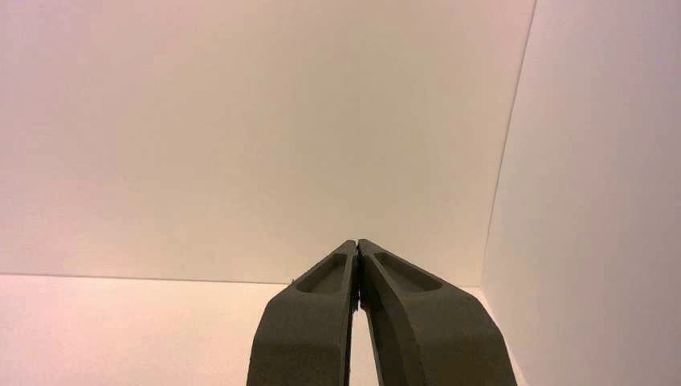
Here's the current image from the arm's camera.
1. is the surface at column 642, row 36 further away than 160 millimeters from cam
Yep
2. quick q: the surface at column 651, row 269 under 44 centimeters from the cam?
Yep
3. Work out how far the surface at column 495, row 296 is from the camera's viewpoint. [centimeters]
60.7 centimeters
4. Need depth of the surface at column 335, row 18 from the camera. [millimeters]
495 millimeters
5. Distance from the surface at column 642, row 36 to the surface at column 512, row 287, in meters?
0.379 meters
